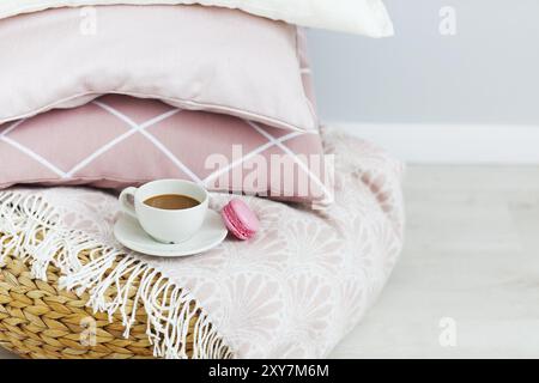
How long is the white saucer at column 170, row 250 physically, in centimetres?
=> approximately 14 centimeters
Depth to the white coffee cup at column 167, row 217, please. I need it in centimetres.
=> approximately 177 centimeters
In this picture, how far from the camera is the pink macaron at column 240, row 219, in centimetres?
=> approximately 183 centimeters
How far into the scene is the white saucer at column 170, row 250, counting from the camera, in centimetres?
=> approximately 178 centimeters
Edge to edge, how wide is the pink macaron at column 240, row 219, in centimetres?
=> approximately 5 centimeters
